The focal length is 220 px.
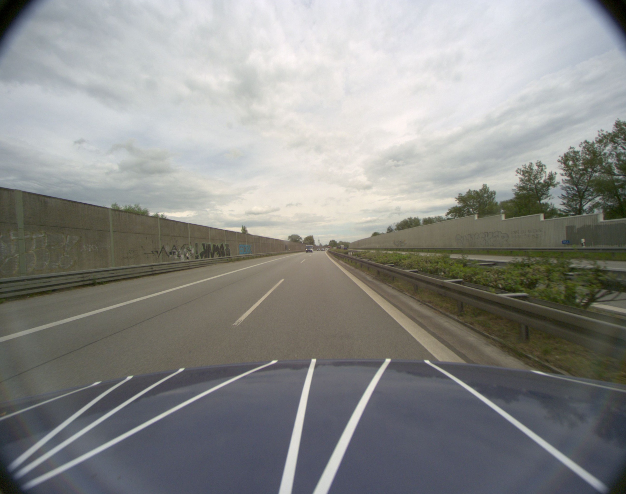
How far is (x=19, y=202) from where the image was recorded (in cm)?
909

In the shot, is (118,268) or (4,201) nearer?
(4,201)

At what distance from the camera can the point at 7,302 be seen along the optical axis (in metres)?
7.47

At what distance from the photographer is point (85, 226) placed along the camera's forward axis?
11.6m

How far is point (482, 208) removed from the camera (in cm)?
5823

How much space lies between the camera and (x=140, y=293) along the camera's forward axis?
29.0 feet

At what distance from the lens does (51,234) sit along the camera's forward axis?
10157 mm

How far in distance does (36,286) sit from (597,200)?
58.9m

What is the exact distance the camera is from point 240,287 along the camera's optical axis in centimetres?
945

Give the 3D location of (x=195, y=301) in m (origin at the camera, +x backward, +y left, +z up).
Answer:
(-7.17, 3.86, -1.71)

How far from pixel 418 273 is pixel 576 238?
1836 centimetres

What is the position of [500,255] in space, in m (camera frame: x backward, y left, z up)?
(-20.61, -17.46, -0.57)

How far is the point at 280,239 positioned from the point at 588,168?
62.3 metres

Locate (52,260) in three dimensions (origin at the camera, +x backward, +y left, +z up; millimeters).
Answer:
(-10167, 12095, -533)

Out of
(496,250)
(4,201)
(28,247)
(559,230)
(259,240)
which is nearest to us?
(4,201)

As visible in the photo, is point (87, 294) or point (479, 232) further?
point (479, 232)

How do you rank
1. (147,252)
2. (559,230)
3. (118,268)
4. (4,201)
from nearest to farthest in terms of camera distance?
(4,201) < (118,268) < (147,252) < (559,230)

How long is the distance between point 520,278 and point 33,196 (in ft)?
57.1

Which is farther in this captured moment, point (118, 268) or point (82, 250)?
point (118, 268)

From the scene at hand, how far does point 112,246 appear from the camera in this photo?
1314 centimetres

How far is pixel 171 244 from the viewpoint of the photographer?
60.3 feet

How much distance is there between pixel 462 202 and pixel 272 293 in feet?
249

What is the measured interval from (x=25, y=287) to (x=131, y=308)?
496cm
